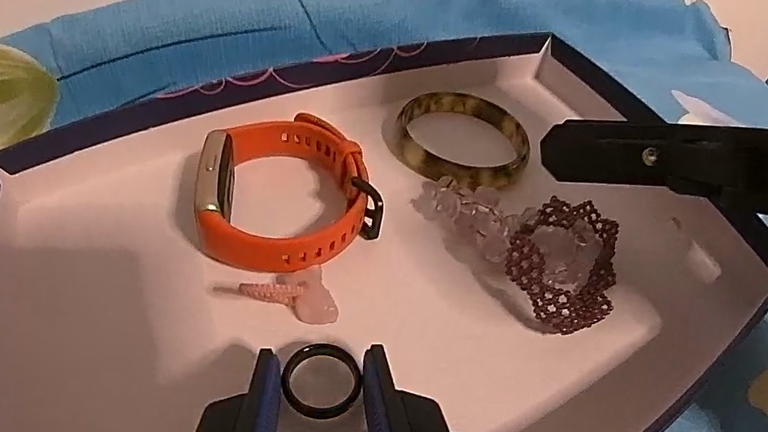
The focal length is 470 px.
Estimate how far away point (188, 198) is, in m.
0.178
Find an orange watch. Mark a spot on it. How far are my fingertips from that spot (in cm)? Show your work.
Where the fingertips would meet: pixel (317, 364), depth ≈ 13.1 cm
Orange watch: pixel (307, 138), depth ≈ 18.4 cm
Forward = object depth - fingertip depth = 18.4 - 13.1 = 5.3 cm
Right of the fingertips ≈ -0.4 cm
Down from the fingertips ≈ -7.6 cm
Total distance = √(forward² + right² + down²) = √(5.3² + (-0.4)² + (-7.6)²) = 9.3 cm
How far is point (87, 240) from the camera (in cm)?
16.4
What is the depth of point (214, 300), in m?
0.149
